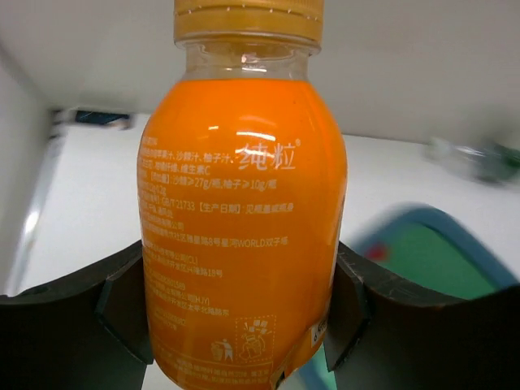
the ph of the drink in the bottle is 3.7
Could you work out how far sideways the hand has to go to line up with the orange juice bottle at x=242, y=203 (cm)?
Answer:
0.3 centimeters to the right.
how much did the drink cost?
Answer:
can't tell from the photo
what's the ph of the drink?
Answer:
it's 3.7
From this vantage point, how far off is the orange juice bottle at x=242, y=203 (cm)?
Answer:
That's 7.2 centimeters.
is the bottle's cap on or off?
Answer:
it's on
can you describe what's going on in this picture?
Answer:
an orange bottle with pale chinese text on its label is close to the camera, between two black gripper fingers. behind it is a blurry white surface, with a green object with a blue rim on the right and a small dark item at the upper left.
